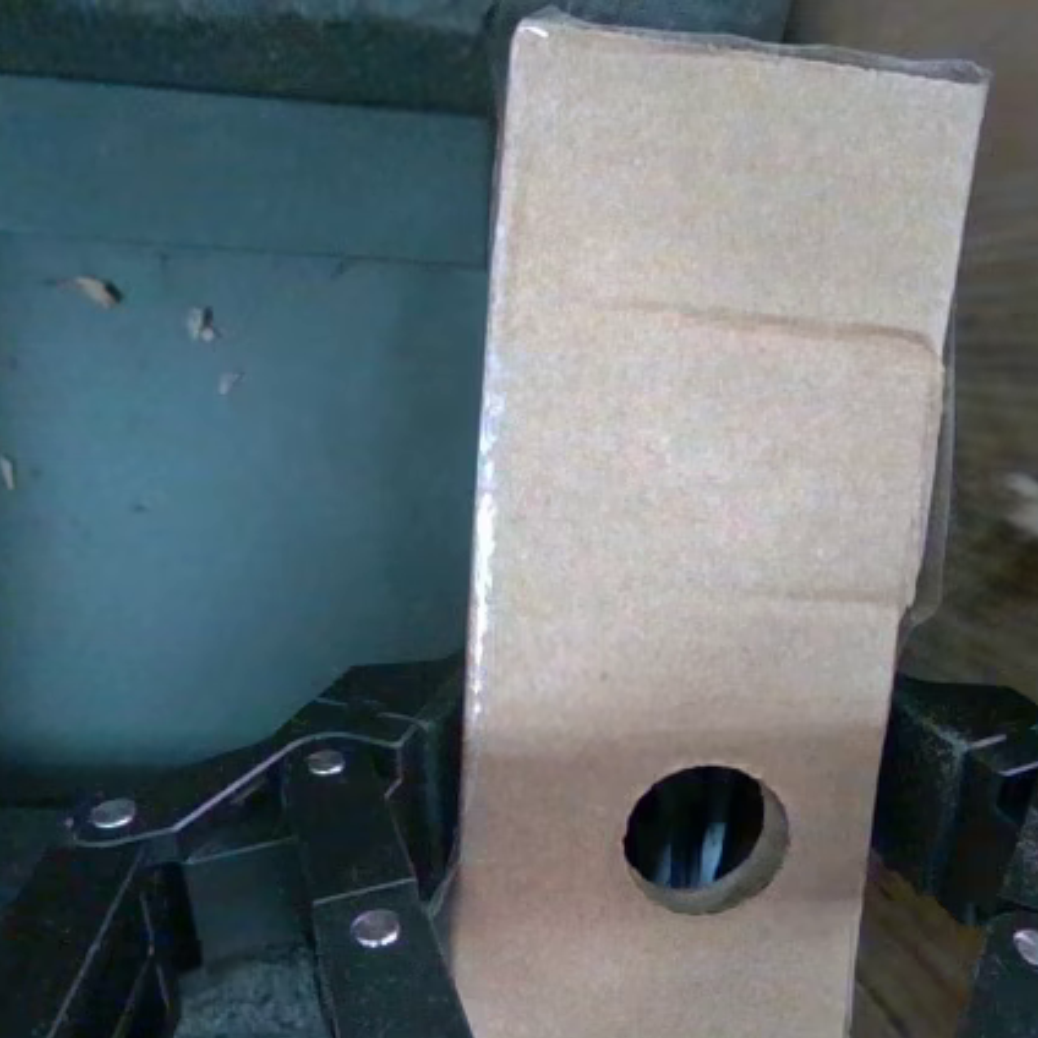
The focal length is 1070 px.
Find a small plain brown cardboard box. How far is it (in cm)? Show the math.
Location: (733, 177)
Edges: (477, 553), (908, 604)
Apparent span = sqrt((908 - 477)^2 + (604 - 553)^2) = 434 px
Real span: about 5.1 cm
Distance = focal length * real span / apparent span = 1070 * 5.1 / 434 = 12.6 cm
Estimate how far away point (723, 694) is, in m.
0.13
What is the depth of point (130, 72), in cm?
25.9
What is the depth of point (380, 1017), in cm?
8.0
